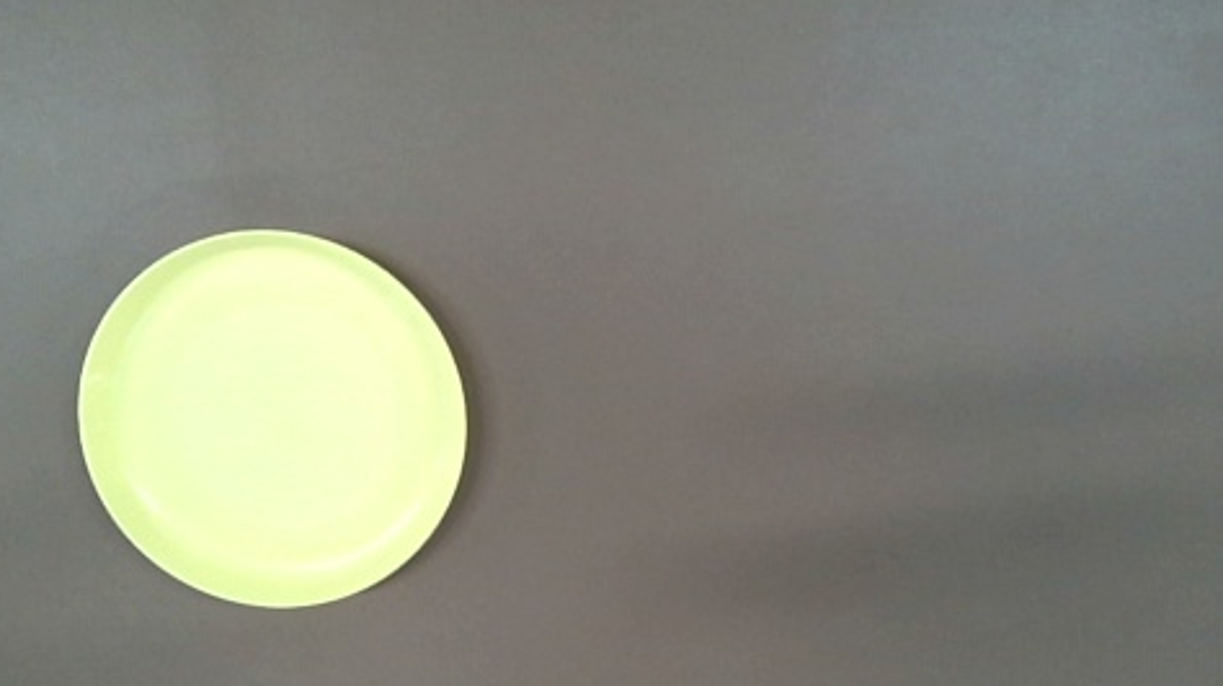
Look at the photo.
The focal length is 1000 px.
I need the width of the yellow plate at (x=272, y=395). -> Around 18.6 cm.
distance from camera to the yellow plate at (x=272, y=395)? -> Around 49.1 cm.
